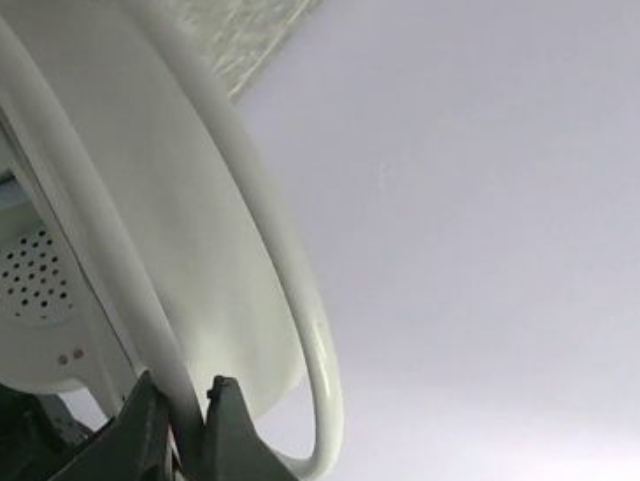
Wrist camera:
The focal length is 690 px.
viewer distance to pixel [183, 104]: 6.1 in.
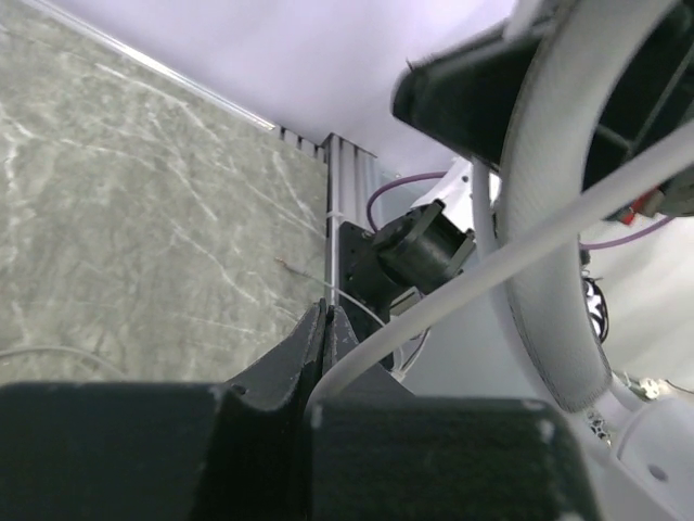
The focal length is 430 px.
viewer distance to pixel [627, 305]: 44.9 in.
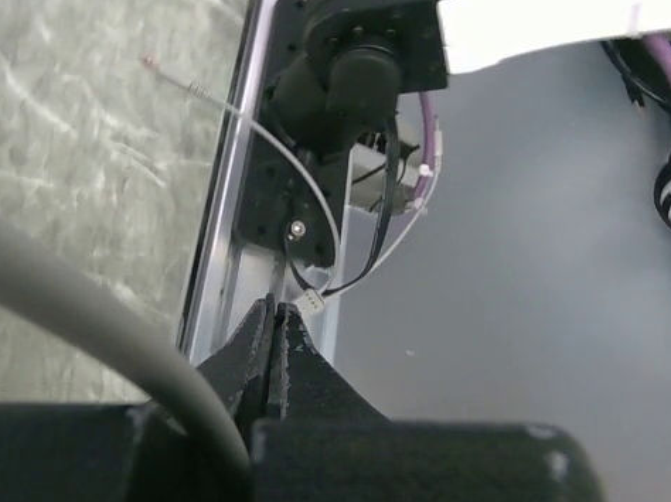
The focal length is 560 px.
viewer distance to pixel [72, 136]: 11.7 in.
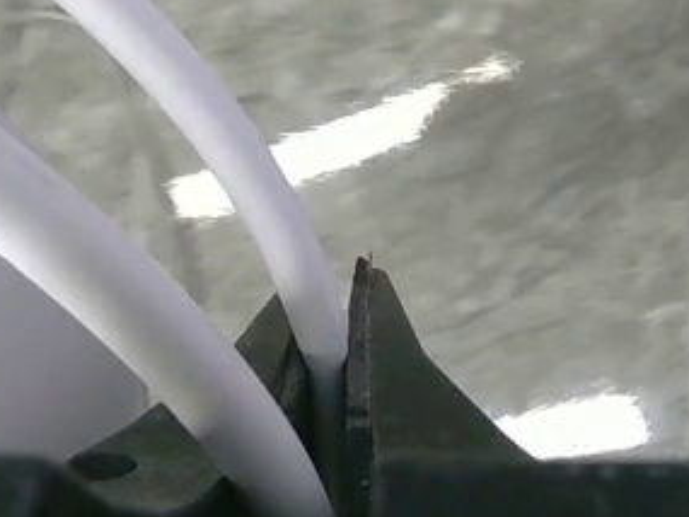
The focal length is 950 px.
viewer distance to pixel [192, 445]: 3.2 in.
